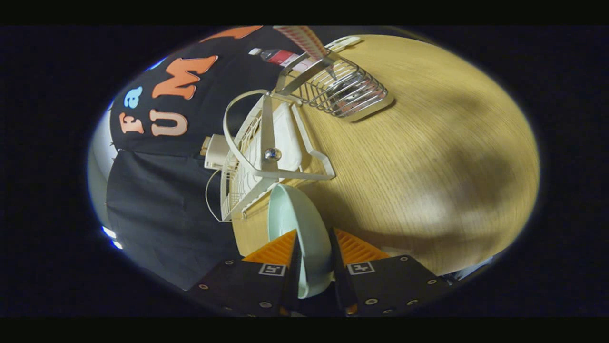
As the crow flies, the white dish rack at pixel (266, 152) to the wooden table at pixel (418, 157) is 0.147 meters.
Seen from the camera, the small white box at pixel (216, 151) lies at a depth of 0.590 meters.
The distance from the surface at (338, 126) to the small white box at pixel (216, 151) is 0.594 meters.
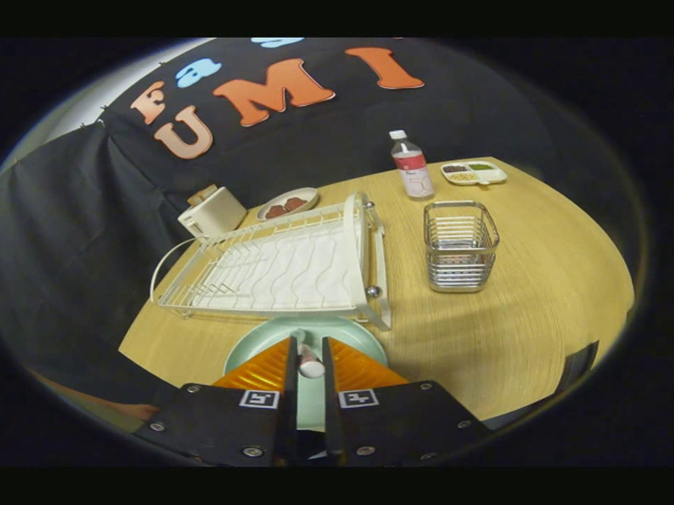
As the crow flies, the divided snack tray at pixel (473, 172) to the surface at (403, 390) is 0.549 meters.
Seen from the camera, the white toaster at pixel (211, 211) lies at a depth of 0.592 meters.
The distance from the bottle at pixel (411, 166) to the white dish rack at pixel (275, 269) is 0.344 meters.
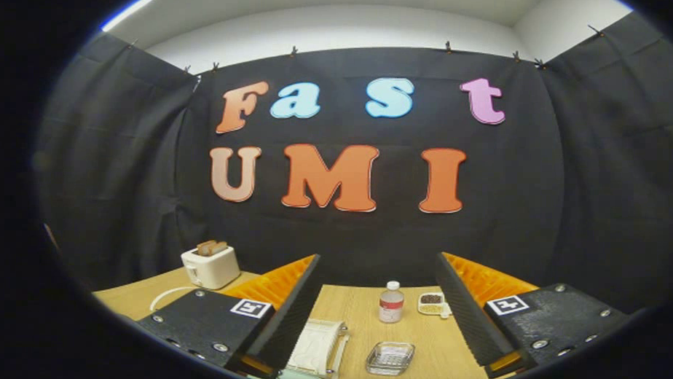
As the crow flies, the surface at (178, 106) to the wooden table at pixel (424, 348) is 1.529 meters.
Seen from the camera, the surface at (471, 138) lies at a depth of 0.761 meters.
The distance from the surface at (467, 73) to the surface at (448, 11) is 1.595 meters.
